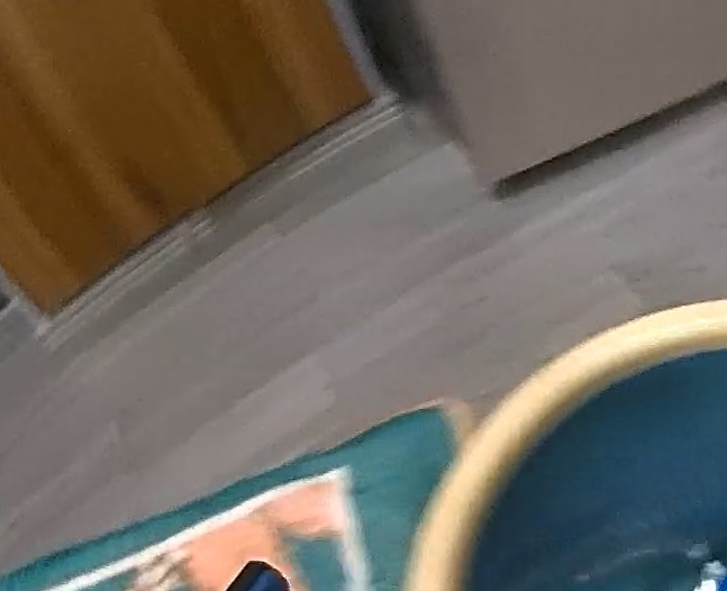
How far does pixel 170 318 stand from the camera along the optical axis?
977mm

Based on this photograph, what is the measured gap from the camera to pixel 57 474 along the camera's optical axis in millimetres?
876

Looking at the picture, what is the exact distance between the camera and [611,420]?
29.5 centimetres

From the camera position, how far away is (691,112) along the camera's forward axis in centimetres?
79.9

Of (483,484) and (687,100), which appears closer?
(483,484)

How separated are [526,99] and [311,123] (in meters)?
0.335

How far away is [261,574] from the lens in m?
0.105

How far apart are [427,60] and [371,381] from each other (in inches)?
13.84

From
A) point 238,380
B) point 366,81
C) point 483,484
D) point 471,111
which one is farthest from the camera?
point 366,81

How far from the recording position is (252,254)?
3.230ft

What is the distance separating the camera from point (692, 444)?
305mm

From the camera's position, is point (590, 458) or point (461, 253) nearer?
point (590, 458)

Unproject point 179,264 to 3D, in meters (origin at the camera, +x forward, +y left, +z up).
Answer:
(1.018, 0.280, 0.050)

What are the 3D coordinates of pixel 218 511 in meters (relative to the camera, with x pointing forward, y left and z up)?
(0.365, 0.085, -0.114)

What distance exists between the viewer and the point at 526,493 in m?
0.286

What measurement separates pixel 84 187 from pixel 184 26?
25.2 cm

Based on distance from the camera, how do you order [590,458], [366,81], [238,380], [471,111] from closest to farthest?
[590,458] → [471,111] → [238,380] → [366,81]

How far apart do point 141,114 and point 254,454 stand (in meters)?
0.468

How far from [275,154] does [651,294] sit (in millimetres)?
567

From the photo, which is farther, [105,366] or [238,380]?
[105,366]

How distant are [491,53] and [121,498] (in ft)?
2.146

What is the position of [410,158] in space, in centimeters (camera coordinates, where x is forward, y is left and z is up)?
(97.1, -6.1, 19.2)

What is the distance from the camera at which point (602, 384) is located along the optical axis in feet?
0.943
